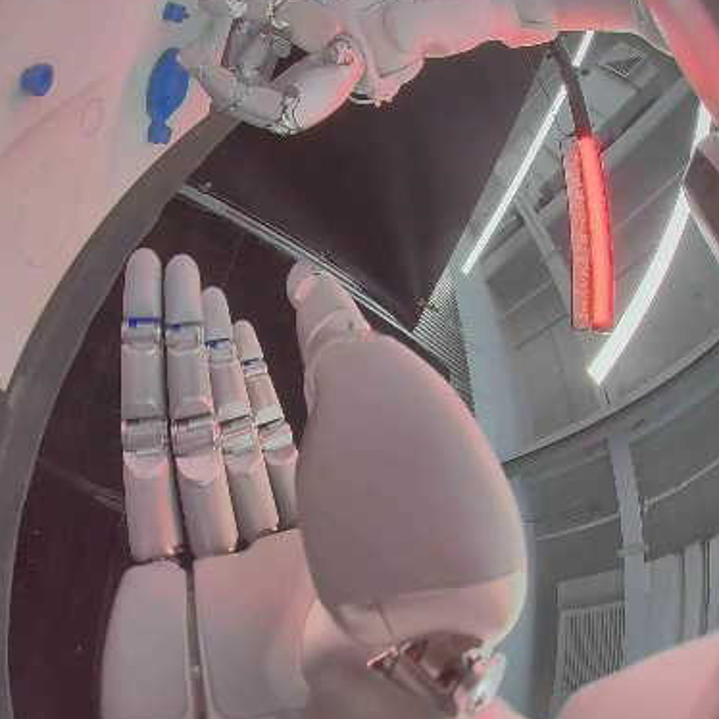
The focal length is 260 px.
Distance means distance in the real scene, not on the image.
Prompt: How far are pixel (x=354, y=268) and pixel (x=270, y=295) from each other?
Response: 431 millimeters

Prompt: Is pixel (x=379, y=241) in front of pixel (x=518, y=281), as seen from the camera?
Response: yes

Prompt: What distance separates pixel (x=314, y=135) from the camera?
Response: 761 millimeters

Prompt: Find the real distance, not the image one, between pixel (x=458, y=162) and pixel (x=379, y=241).
Response: 412 millimeters

Prompt: Estimate the distance from the camera to pixel (x=529, y=310).
Response: 2503 millimeters

Prompt: Please report the distance between the lens and pixel (x=458, y=162).
Response: 859 millimeters

Prompt: How far is pixel (x=314, y=135) located from pixel (x=518, y=281)?
Response: 2704 millimeters

Prompt: Who is nearer to the camera, pixel (x=270, y=295) or pixel (x=354, y=268)?
Response: pixel (x=270, y=295)

